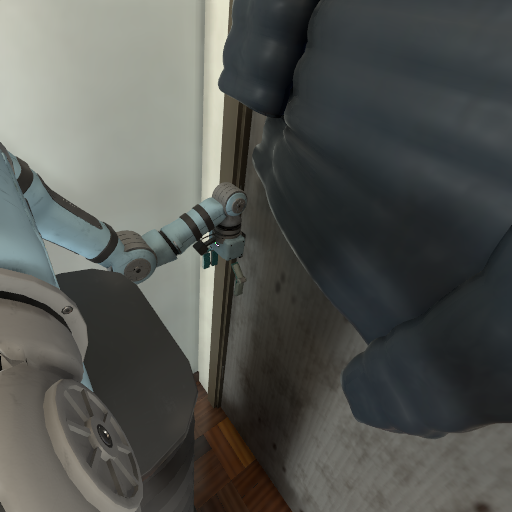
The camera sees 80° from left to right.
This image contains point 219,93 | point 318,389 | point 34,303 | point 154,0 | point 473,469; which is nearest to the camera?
point 34,303

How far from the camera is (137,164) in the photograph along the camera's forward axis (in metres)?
0.789

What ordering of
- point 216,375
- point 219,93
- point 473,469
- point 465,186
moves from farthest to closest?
point 216,375
point 219,93
point 473,469
point 465,186

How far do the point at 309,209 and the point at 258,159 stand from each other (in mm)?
160

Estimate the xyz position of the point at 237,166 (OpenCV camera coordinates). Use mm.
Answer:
(-47, -227, 770)

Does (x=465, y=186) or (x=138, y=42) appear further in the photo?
(x=138, y=42)

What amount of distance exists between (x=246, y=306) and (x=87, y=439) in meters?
0.880

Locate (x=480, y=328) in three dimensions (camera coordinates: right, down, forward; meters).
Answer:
(0.208, 0.067, 0.281)

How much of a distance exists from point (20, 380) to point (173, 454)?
0.838ft

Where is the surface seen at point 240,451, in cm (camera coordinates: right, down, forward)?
(-6.7, 84.9, 131.7)

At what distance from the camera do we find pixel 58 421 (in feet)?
0.301

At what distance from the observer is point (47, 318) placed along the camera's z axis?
13.9cm

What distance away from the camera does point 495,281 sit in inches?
10.68

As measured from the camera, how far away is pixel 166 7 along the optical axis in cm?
65.1

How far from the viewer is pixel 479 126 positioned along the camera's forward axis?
260 mm

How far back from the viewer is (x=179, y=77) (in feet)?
2.435

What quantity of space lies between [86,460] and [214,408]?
1522mm

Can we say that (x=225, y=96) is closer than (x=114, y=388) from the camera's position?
No

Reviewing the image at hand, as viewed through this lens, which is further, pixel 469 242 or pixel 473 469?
pixel 473 469

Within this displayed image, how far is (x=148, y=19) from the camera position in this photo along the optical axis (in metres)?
0.643

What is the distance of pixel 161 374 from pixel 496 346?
336 millimetres

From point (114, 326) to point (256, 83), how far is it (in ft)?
1.249

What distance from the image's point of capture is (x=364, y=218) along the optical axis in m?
0.365
